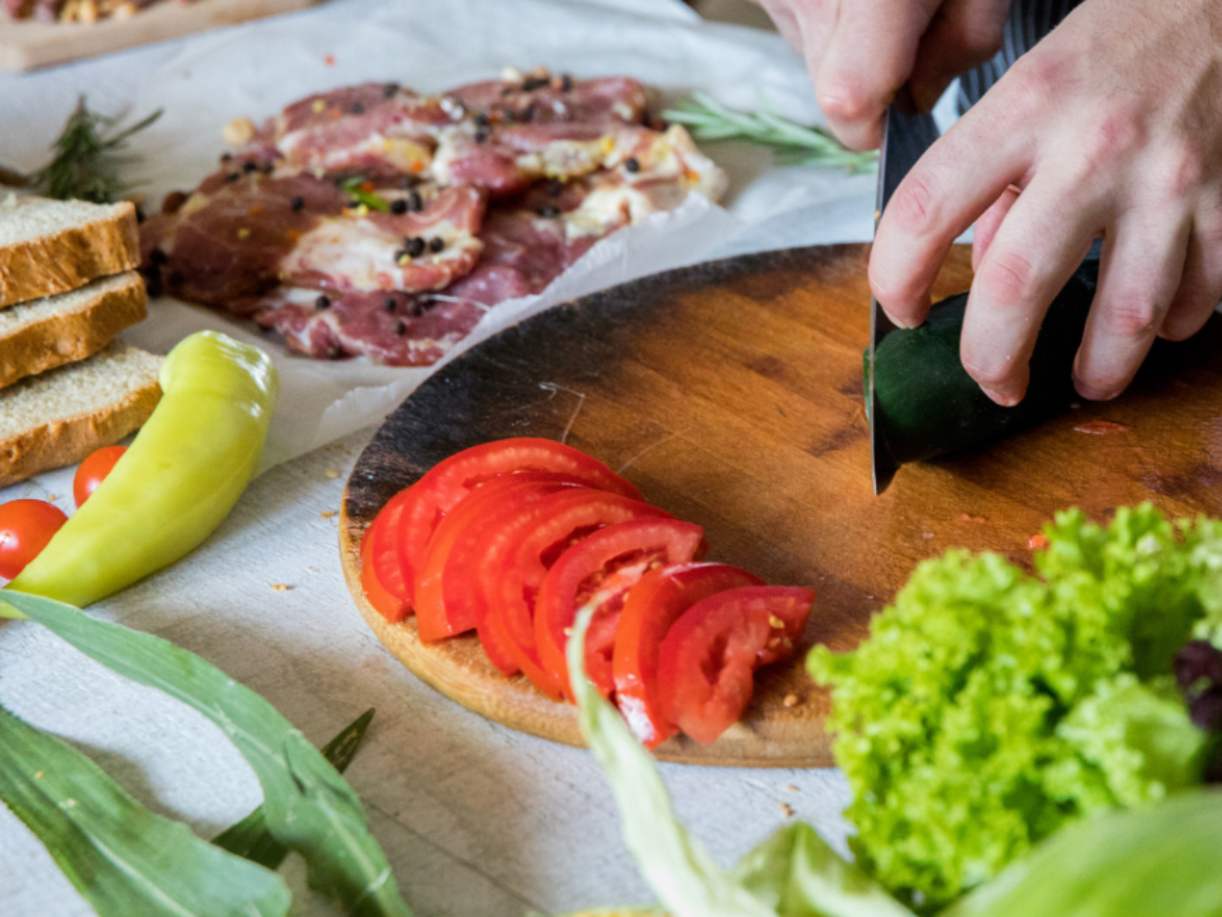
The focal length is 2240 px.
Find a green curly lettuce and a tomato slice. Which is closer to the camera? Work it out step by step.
Green curly lettuce: pixel (1011, 703), depth: about 62.9 cm
Tomato slice: pixel (483, 471), depth: about 81.7 cm
Comparison: 62.9 < 81.7
Answer: green curly lettuce
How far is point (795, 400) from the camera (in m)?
0.911
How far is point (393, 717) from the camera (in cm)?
77.7
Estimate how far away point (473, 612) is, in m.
0.772
